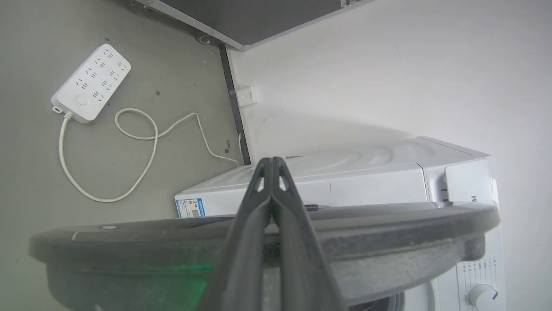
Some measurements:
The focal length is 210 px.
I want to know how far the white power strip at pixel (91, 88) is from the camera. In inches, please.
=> 21.2 inches
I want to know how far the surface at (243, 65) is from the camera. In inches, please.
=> 46.3 inches
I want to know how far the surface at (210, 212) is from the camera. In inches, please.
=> 26.0 inches
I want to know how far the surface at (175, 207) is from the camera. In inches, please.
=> 29.2 inches
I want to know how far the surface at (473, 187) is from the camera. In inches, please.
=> 15.1 inches
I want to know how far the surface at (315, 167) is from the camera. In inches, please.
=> 26.5 inches
